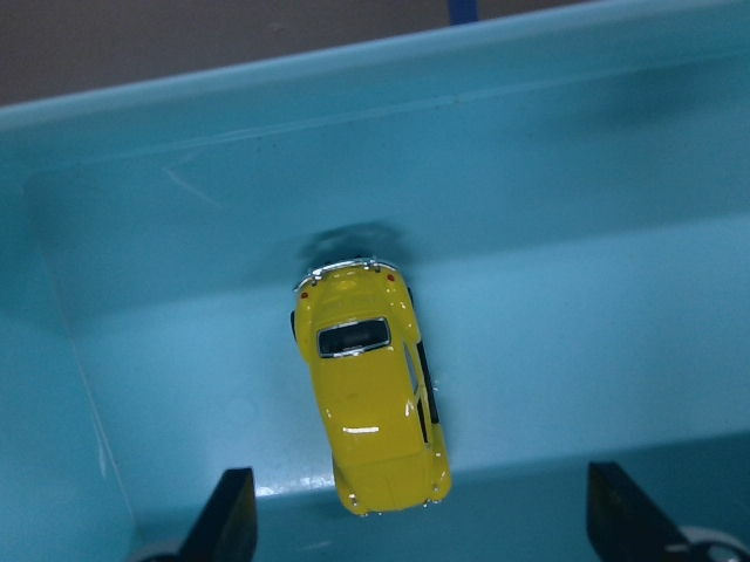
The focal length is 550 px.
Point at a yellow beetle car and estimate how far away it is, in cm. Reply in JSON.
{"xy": [355, 328], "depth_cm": 19.4}
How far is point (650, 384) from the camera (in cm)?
23.1
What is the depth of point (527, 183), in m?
0.206
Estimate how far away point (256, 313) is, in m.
0.223
